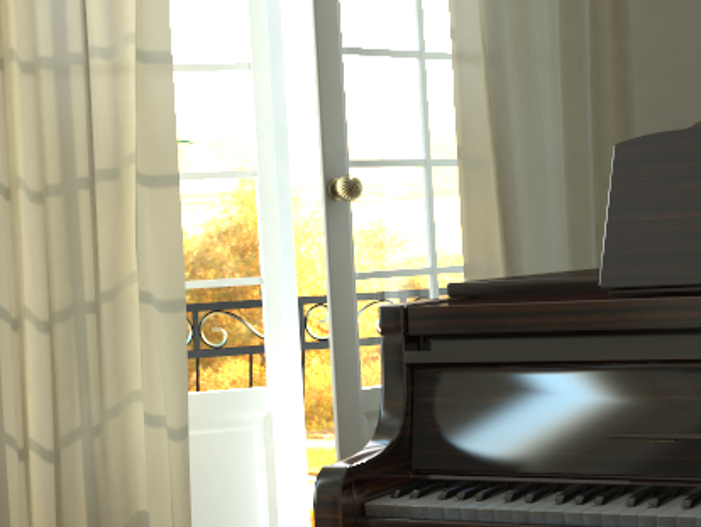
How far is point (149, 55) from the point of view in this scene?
3.50m

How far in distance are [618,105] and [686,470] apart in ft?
5.31

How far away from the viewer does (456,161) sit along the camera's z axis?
162 inches

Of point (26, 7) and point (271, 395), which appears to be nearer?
point (26, 7)

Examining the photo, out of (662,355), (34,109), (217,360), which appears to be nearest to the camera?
(662,355)

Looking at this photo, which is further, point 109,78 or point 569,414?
point 109,78

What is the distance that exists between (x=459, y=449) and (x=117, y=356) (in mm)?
1269

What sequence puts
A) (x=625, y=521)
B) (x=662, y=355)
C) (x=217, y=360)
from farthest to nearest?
(x=217, y=360), (x=662, y=355), (x=625, y=521)

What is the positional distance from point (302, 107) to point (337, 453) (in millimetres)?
7673

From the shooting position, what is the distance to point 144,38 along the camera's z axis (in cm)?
350

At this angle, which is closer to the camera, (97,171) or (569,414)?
(569,414)

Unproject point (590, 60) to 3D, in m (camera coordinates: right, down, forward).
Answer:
(0.61, -0.52, 3.84)

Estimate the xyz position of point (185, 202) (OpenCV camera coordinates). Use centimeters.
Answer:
(-44, -16, 402)

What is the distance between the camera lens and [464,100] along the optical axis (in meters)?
3.71

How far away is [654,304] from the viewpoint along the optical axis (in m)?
2.35

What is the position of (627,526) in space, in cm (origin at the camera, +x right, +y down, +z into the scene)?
(40, 38, 219)

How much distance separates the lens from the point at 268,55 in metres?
4.06

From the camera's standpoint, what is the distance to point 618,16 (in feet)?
12.3

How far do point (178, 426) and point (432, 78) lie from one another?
1.22 meters

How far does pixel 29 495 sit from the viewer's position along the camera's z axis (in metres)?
3.38

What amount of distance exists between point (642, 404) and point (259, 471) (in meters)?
1.86

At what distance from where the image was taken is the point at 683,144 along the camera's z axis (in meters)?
2.48

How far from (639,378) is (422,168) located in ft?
5.67
